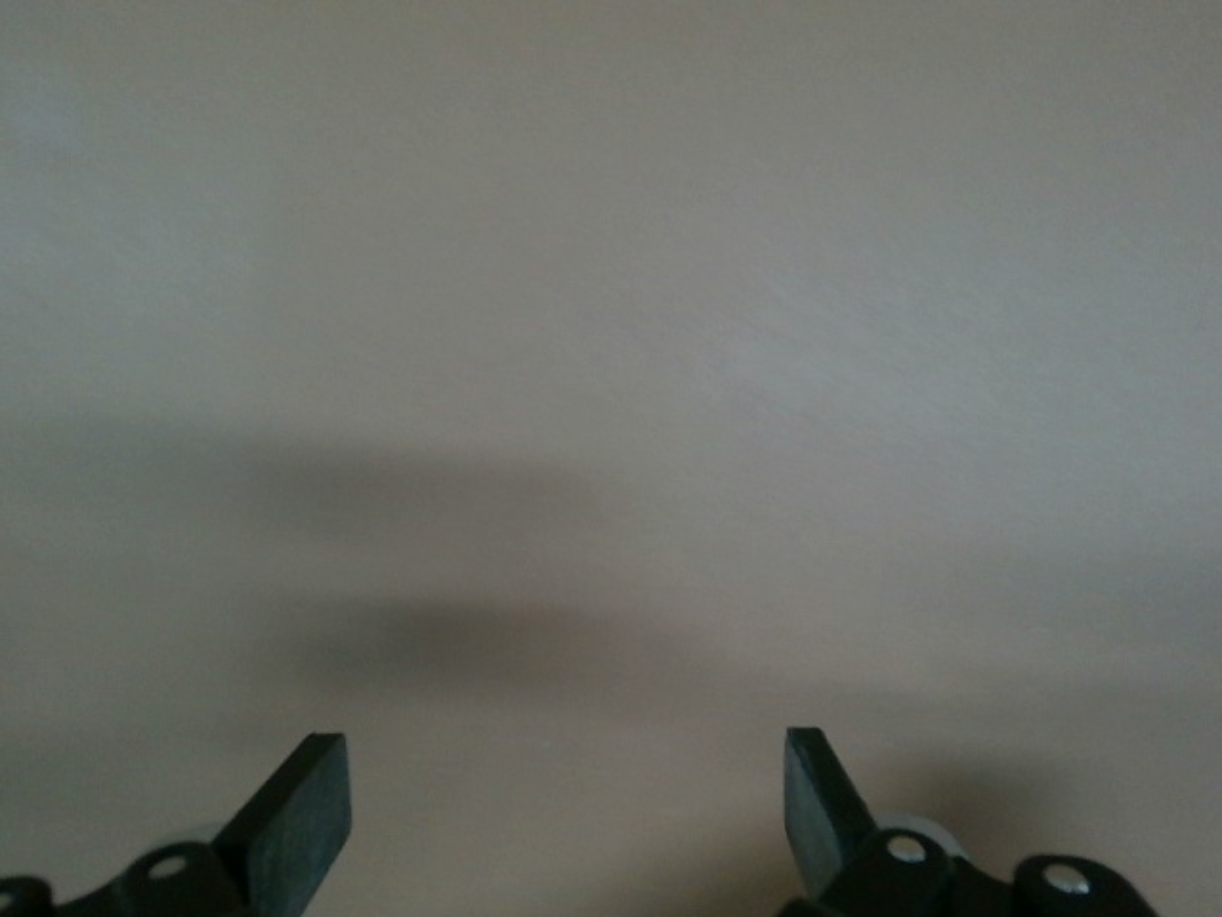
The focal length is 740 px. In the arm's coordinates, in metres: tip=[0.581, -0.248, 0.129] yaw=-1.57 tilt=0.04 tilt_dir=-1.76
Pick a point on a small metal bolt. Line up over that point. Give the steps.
Small metal bolt: pixel (1062, 877)
Going straight down, the gripper lands at: (579, 584)
Error right in the image ≈ 0.066 m
Error up in the image ≈ 0.014 m (measured parallel to the ground, though from here the point appears below the landing spot)
Image right, in the arm's axes = (cos(yaw), sin(yaw)) = (cos(-1.57), sin(-1.57)) = (0.001, -1.000)
Image up, in the arm's axes = (-sin(yaw), cos(yaw)) = (1.000, 0.001)
Move = error right × image right + error up × image up = 0.066 × (0.001, -1.000) + 0.014 × (1.000, 0.001) = (0.014, -0.066) m
Target = tip + move = (0.581, -0.248) + (0.014, -0.066) = (0.595, -0.314) m
Length of the move = √(0.014² + (-0.066)²) = 0.067 m
Lined up before moving (within 0.02 m)? 0.067 ≥ 0.02, so no
